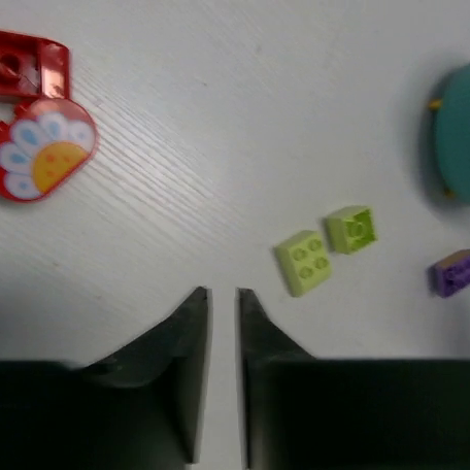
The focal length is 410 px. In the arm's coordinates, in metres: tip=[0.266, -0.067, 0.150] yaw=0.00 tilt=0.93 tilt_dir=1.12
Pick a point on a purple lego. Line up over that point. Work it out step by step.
Purple lego: at (459, 270)
Where the gripper would land: (126, 262)
Offset right in the picture ≈ 0.322 m
Offset up in the picture ≈ -0.022 m
Picture right, in the arm's axes = (cos(yaw), sin(yaw)) = (cos(0.00), sin(0.00)) = (1.000, 0.000)
Picture up, in the arm's axes = (-sin(yaw), cos(yaw)) = (0.000, 1.000)
Move = offset right * picture right + offset up * picture up = 0.322 * (1.000, 0.000) + (-0.022) * (0.000, 1.000) = (0.322, -0.022) m
New position = tip + move = (0.266, -0.067) + (0.322, -0.022) = (0.588, -0.089) m
Length of the move = sqrt(0.322^2 + (-0.022)^2) = 0.323 m
Lined up before moving (within 0.02 m)? 0.323 >= 0.02, so no
